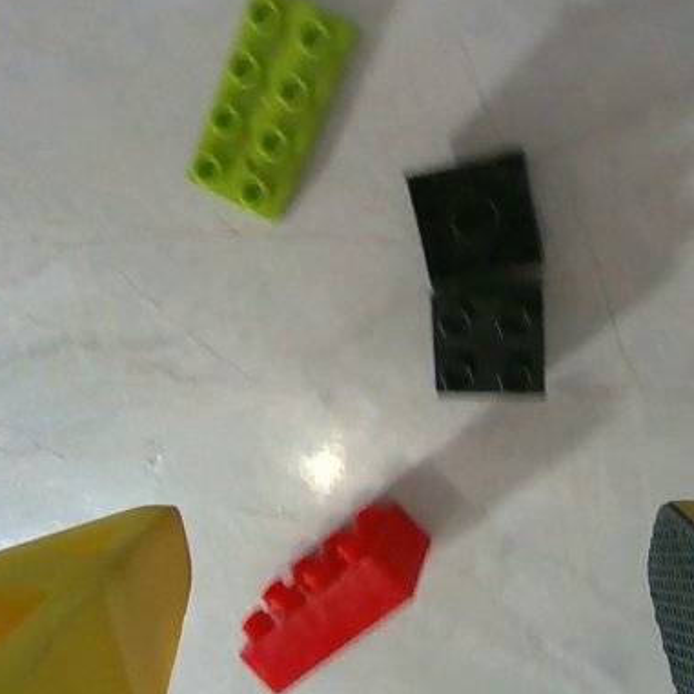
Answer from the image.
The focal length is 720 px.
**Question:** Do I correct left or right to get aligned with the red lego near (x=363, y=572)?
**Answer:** Left

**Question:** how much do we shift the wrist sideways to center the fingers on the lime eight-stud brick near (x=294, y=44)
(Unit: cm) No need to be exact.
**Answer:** Left by 3 cm

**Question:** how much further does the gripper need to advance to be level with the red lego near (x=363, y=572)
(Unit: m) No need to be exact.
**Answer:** 0.08 m

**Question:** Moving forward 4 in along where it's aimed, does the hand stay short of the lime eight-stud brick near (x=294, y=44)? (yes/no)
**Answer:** Yes

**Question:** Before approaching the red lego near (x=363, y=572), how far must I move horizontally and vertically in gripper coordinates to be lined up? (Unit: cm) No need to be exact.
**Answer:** Left by 2 cm, down by 10 cm

